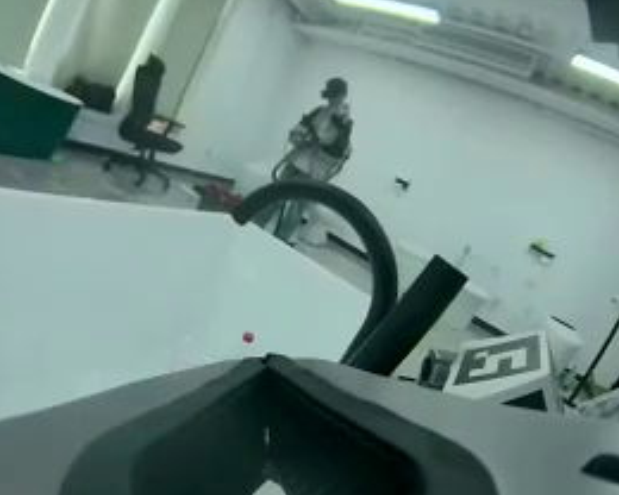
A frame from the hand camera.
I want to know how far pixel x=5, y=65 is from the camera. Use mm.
That's 2409 mm.
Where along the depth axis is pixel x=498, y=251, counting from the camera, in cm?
I'd say 454.9 cm.
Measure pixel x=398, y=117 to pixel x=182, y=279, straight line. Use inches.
About 175.3 in apart.
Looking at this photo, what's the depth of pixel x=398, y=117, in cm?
Roughly 487.6 cm from the viewpoint.
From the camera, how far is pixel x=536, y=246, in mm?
Estimated at 4333 mm.
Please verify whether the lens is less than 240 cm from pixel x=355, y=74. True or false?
false
